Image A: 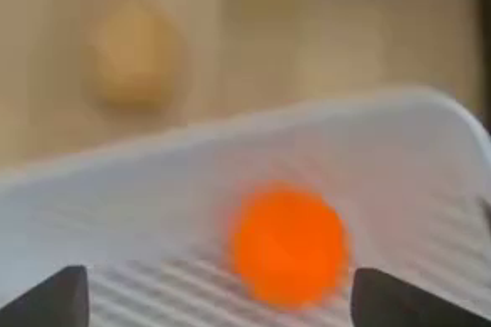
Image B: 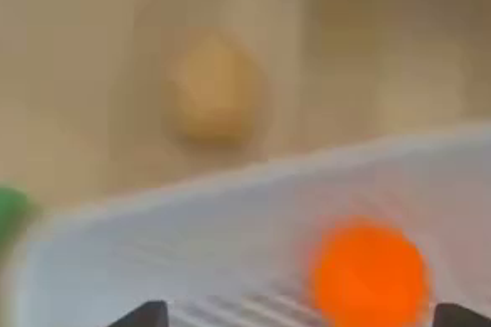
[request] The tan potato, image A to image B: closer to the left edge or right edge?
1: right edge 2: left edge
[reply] 1: right edge
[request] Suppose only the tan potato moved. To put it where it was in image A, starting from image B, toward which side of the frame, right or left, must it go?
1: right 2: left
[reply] 2: left
